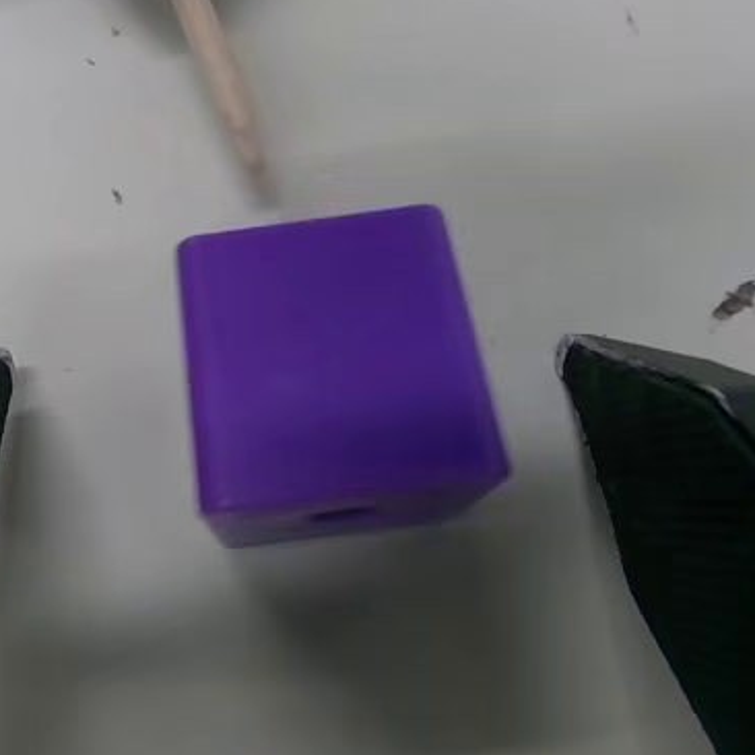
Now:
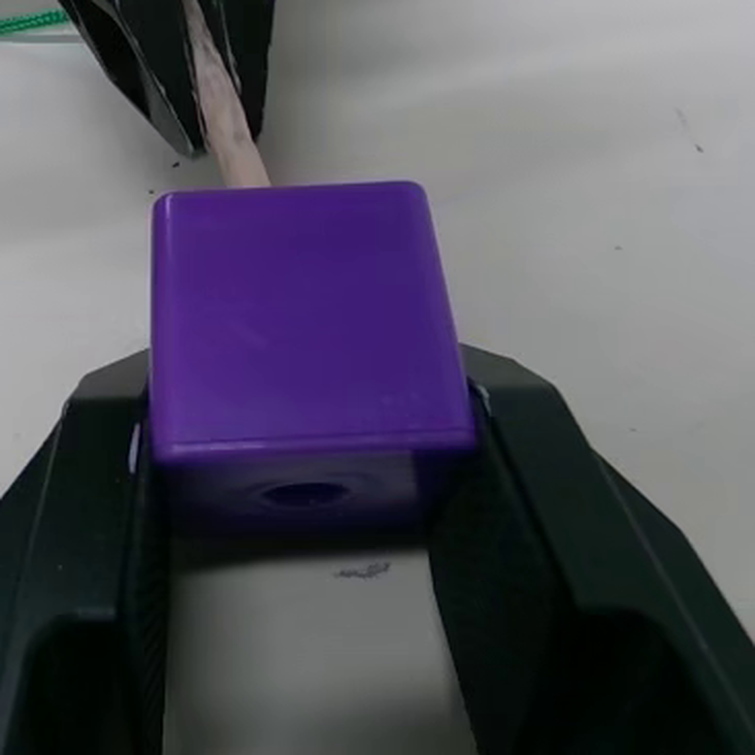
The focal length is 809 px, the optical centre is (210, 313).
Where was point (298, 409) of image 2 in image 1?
moved
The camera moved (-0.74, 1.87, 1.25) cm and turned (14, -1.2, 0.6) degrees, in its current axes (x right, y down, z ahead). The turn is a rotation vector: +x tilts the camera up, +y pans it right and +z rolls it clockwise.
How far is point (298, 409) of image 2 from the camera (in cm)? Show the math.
In image 1: it moved, so can't triangulate
Depth ~ 7.0 cm
